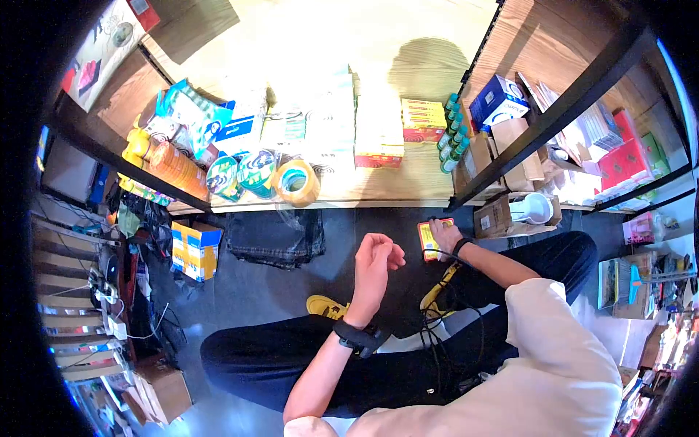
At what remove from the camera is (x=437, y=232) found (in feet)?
2.342

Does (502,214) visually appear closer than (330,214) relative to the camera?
Yes

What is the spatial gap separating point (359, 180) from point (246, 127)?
38.9 centimetres

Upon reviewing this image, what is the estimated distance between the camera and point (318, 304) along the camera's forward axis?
68.7 cm

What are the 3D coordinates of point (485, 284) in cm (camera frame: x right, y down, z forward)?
(34.5, 17.3, 60.6)

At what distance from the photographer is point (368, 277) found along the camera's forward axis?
0.337 m

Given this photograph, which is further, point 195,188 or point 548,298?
point 195,188

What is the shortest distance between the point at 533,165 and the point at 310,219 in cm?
72.1

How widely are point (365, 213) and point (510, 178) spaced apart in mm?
488

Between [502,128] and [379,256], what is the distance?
556mm

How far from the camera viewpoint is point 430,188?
27.97 inches

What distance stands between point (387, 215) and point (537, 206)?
0.516 metres

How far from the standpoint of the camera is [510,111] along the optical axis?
0.497 metres

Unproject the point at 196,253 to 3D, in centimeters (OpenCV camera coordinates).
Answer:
(-66.1, 9.3, 64.5)

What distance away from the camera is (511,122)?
52.9 cm

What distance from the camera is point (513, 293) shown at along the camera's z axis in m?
0.338

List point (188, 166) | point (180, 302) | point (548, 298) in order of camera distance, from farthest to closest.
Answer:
1. point (180, 302)
2. point (188, 166)
3. point (548, 298)

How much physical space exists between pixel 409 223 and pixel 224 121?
70.6 cm

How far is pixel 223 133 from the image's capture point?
51.4 centimetres

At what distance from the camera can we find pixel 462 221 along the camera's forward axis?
31.11 inches

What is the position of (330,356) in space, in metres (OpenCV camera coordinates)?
(-0.064, 0.196, 0.300)

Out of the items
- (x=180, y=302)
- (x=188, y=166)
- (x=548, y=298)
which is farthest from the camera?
(x=180, y=302)
